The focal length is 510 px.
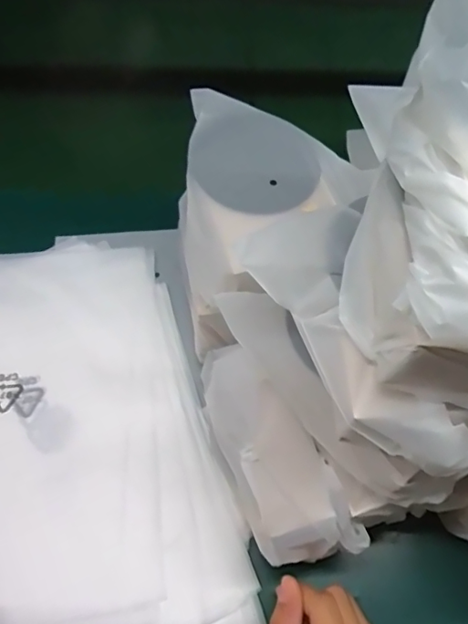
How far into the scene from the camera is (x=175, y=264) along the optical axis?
1.634 feet

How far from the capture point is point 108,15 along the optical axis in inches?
29.37

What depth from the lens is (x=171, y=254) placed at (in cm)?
50.5

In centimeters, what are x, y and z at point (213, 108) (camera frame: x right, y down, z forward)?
(-1.4, -15.7, 38.3)

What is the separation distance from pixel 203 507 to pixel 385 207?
0.273 m

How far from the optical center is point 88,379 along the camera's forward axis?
0.449 m

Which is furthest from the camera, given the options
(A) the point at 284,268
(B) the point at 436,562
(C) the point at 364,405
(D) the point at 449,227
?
(B) the point at 436,562

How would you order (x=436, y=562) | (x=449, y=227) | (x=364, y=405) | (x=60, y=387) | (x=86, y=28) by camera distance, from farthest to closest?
(x=86, y=28) → (x=60, y=387) → (x=436, y=562) → (x=364, y=405) → (x=449, y=227)

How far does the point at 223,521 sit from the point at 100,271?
25.1cm

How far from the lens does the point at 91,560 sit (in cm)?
39.3

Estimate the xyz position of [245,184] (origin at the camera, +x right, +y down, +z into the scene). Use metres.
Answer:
(0.010, -0.094, 0.369)

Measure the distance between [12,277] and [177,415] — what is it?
0.205 m

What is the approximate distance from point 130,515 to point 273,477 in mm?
151

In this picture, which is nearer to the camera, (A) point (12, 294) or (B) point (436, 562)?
(B) point (436, 562)

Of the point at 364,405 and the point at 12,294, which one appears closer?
the point at 364,405

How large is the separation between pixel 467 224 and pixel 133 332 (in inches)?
13.50

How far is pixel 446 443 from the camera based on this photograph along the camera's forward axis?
24.6cm

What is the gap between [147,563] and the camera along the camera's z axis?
0.391 m

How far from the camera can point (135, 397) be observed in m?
0.440

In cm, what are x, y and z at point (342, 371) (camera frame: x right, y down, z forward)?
(5.7, 3.0, 26.0)

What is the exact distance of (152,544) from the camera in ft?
1.297

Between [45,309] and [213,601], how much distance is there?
27.6 cm

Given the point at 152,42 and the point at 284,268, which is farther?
the point at 152,42
